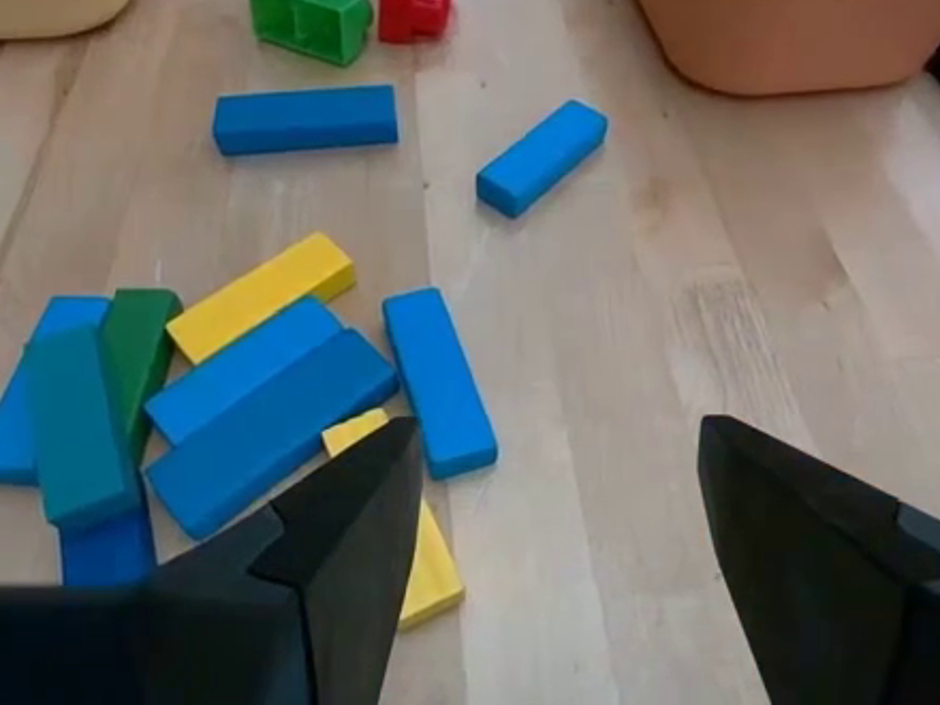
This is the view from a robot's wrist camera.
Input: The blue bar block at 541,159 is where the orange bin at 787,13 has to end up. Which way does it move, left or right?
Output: left
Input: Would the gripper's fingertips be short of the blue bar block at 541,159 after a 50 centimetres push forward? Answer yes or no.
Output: no
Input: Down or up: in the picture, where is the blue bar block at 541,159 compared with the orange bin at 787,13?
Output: down
